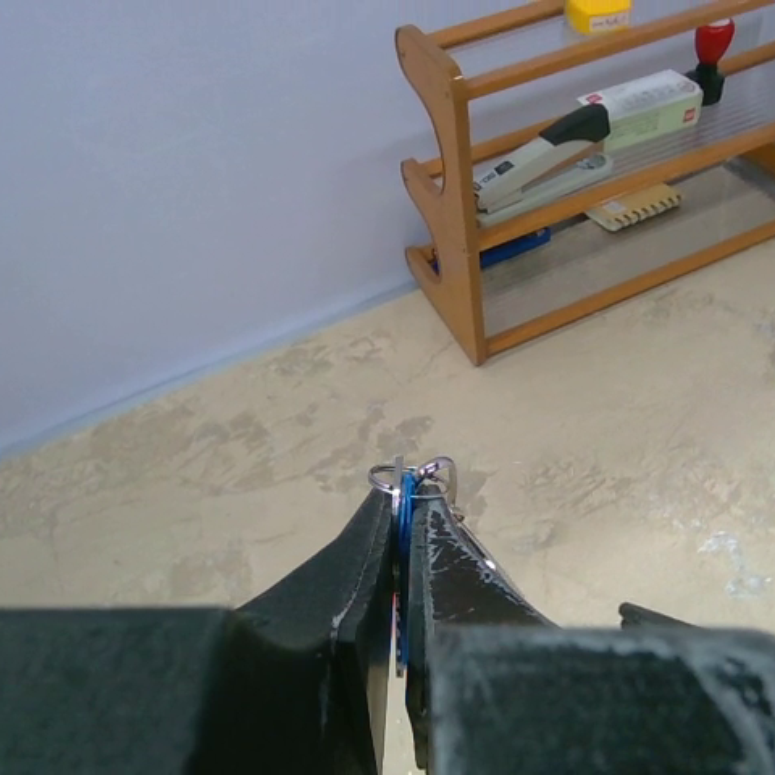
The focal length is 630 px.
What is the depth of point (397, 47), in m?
0.495
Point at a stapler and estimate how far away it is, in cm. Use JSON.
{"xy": [565, 160], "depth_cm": 56.4}
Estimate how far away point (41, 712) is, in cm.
2.9
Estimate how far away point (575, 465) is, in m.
0.571
